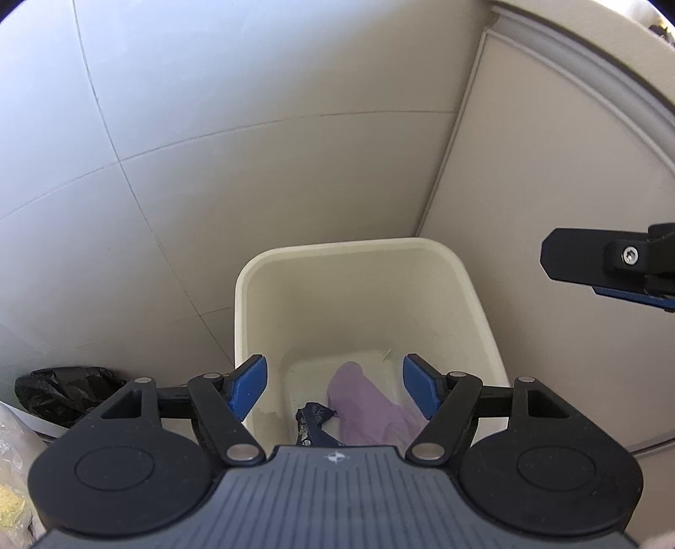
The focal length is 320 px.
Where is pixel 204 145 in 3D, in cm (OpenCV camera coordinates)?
(-10.6, -11.4, 21.5)

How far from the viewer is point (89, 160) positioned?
17.3 centimetres

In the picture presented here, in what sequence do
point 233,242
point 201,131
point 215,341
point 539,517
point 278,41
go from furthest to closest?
point 215,341, point 233,242, point 201,131, point 278,41, point 539,517

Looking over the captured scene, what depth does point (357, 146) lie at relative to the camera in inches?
10.64

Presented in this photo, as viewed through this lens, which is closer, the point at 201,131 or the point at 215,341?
the point at 201,131

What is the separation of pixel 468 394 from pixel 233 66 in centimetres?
23.6

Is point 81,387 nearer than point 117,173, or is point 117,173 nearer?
point 117,173

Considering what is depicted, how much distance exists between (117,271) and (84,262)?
42 mm

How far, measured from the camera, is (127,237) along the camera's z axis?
253mm

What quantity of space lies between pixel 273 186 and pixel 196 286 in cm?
16.6

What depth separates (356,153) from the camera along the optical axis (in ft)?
0.910

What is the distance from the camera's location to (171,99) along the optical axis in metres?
0.171

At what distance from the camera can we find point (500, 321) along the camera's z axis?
29.1 cm

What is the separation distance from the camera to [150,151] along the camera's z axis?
197 mm

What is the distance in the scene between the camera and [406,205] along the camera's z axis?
1.192 feet

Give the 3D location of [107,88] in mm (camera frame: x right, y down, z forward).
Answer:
(-161, -140, 137)

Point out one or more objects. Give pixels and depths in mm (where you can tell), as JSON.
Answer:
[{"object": "dark blue wrapper", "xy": [312, 422]}, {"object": "black plastic bag", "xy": [63, 393]}, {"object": "clear bag", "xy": [13, 473]}, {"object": "cream bin", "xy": [430, 249], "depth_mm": 272}, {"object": "crumpled purple glove", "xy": [367, 406]}, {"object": "beige cabinet", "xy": [549, 169], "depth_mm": 185}]

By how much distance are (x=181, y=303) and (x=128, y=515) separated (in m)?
0.376
